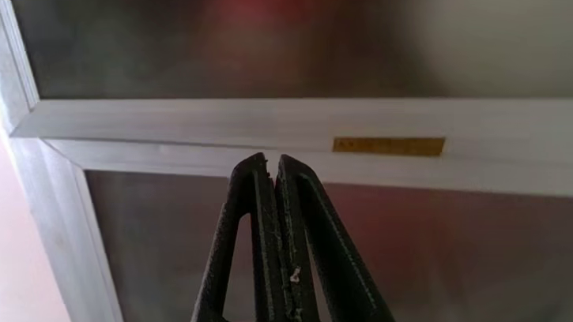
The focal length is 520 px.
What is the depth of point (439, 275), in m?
0.527
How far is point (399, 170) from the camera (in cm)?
43.6
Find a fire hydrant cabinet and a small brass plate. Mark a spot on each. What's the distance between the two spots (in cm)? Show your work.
Fire hydrant cabinet: at (432, 116), depth ~ 39.9 cm
Small brass plate: at (390, 146), depth ~ 42.3 cm
Difference in the image plane ~ 3.4 cm
Depth difference = 42.3 - 39.9 = 2.4 cm
Straight-line distance = sqrt(difference in the image plane**2 + depth difference**2) = sqrt(3.4**2 + 2.4**2) = 4.2 cm
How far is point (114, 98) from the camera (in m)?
0.432
